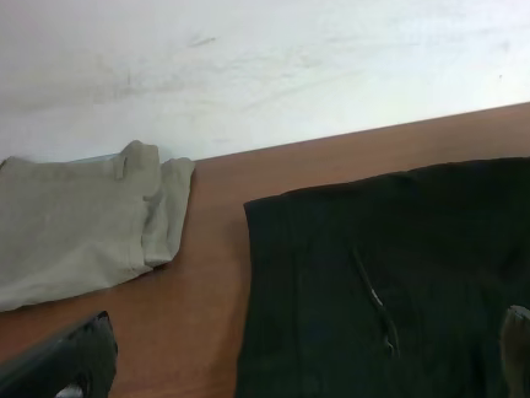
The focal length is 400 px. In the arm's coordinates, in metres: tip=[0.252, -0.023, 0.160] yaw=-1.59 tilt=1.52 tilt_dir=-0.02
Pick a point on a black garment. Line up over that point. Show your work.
Black garment: at (398, 256)
Where the gripper would land: below the image
Gap right in the image ≈ 0.062 m
Gap up in the image ≈ 0.224 m
Image right, in the arm's axes = (cos(yaw), sin(yaw)) = (cos(-1.59), sin(-1.59)) = (-0.019, -1.000)
Image up, in the arm's axes = (-sin(yaw), cos(yaw)) = (1.000, -0.019)
Move = gap right · image right + gap up · image up = 0.062 · (-0.019, -1.000) + 0.224 · (1.000, -0.019) = (0.223, -0.066) m
Target = tip + move = (0.252, -0.023) + (0.223, -0.066) = (0.475, -0.089) m
Length of the move = √(0.223² + (-0.066)²) = 0.233 m
Lined up already (within 0.02 m)? 0.233 ≥ 0.02, so no
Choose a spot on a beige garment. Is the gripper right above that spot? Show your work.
Beige garment: at (70, 226)
Where the gripper would land: below the image
Gap right in the image ≈ -0.278 m
Gap up in the image ≈ 0.289 m
Image right, in the arm's axes = (cos(yaw), sin(yaw)) = (cos(-1.59), sin(-1.59)) = (-0.019, -1.000)
Image up, in the arm's axes = (-sin(yaw), cos(yaw)) = (1.000, -0.019)
Move = gap right · image right + gap up · image up = -0.278 · (-0.019, -1.000) + 0.289 · (1.000, -0.019) = (0.294, 0.273) m
Target = tip + move = (0.252, -0.023) + (0.294, 0.273) = (0.546, 0.250) m
Length of the move = √(0.294² + 0.273²) = 0.401 m
Lined up (within 0.02 m)? 0.401 ≥ 0.02, so no
